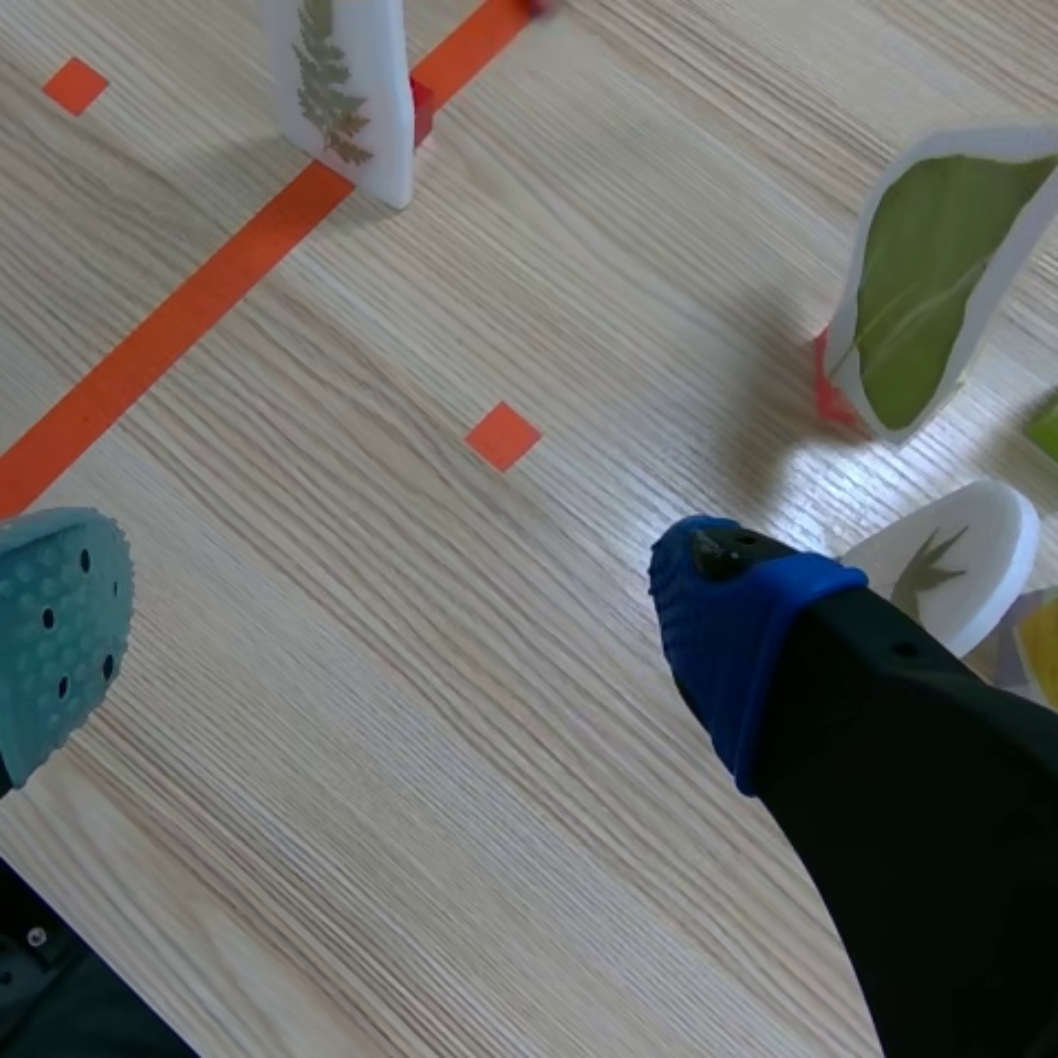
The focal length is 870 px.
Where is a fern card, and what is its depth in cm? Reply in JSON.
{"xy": [955, 219], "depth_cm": 22.8}
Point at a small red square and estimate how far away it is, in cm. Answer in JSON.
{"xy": [505, 435], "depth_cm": 31.4}
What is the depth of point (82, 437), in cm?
30.4
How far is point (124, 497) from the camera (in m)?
0.300
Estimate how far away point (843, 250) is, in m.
0.340
